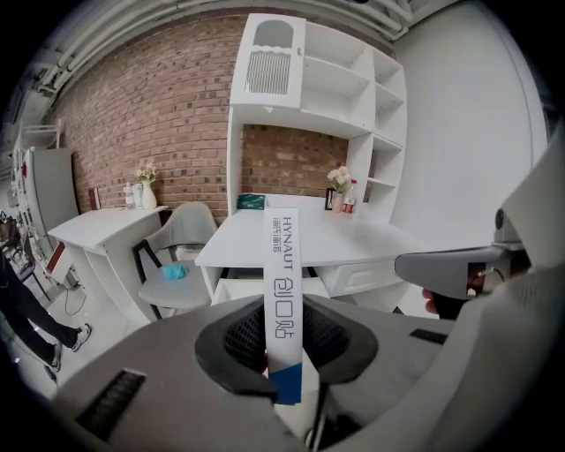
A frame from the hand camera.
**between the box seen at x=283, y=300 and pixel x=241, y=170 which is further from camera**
pixel x=241, y=170

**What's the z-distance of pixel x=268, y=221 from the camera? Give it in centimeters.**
approximately 8.5 centimeters

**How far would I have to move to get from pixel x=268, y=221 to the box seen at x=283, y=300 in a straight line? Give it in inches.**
approximately 2.0 inches

